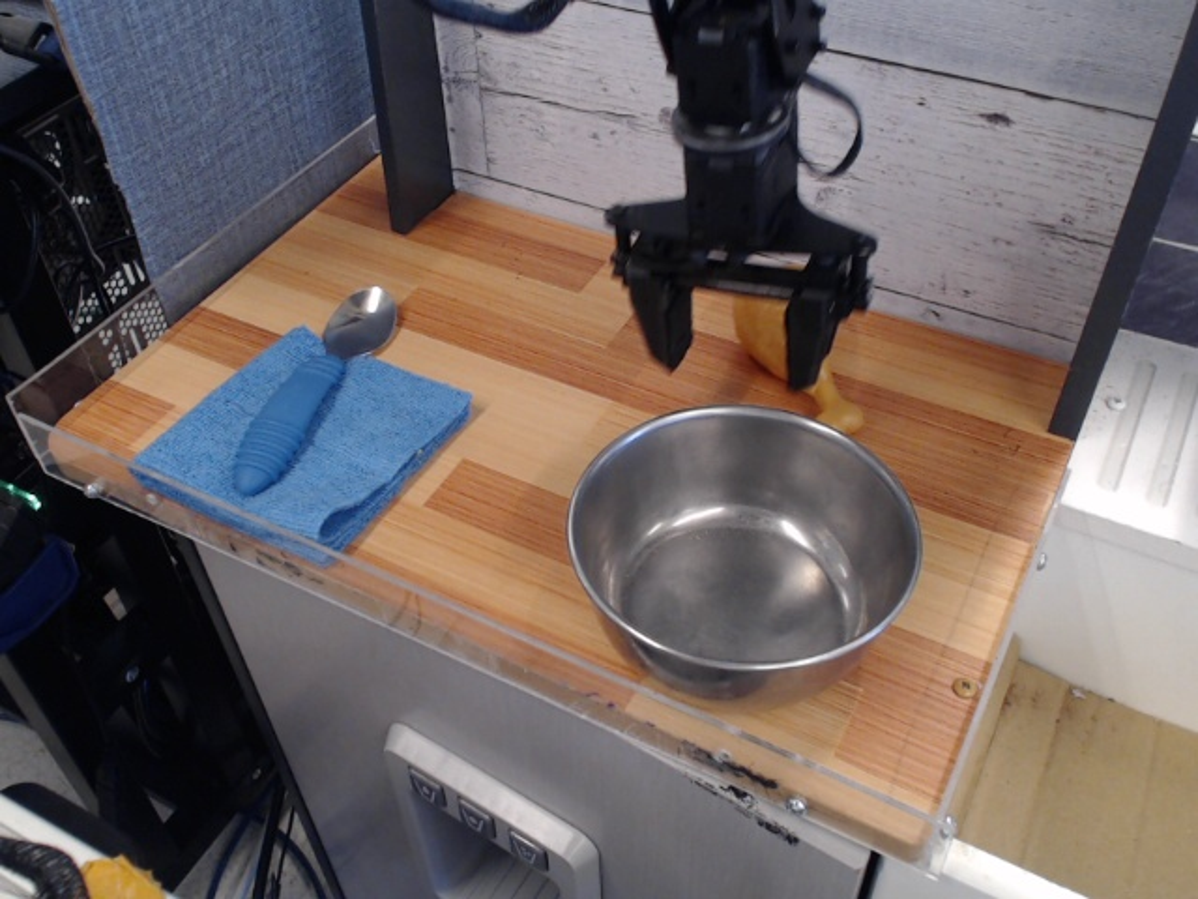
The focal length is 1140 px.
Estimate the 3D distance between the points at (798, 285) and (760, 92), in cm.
7.8
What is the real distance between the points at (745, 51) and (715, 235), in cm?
7.3
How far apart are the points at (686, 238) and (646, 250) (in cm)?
2.3
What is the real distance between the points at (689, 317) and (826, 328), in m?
0.07
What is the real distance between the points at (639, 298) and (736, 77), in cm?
10.4
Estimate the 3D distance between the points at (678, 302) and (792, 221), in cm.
6.1
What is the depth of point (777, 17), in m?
0.35
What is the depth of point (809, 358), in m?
0.43
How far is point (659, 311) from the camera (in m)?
0.45
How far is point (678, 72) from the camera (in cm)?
37.4
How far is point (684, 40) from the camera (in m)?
0.36
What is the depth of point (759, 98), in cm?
37.0
